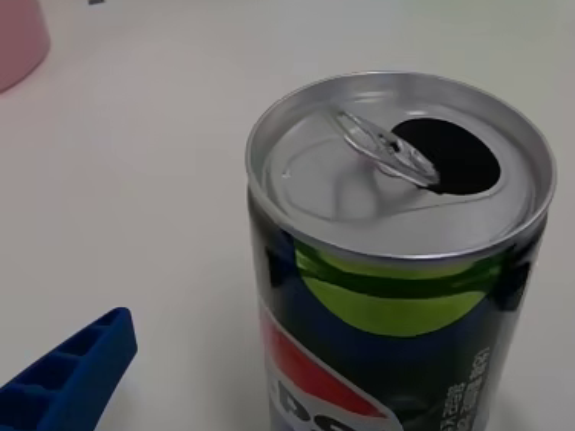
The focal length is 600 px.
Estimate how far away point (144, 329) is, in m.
0.194
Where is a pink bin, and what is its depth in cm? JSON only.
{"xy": [23, 37], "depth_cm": 31.8}
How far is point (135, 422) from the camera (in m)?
0.168
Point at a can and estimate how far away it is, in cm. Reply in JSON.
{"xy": [393, 259], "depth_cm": 8.4}
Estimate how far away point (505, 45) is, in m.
0.373
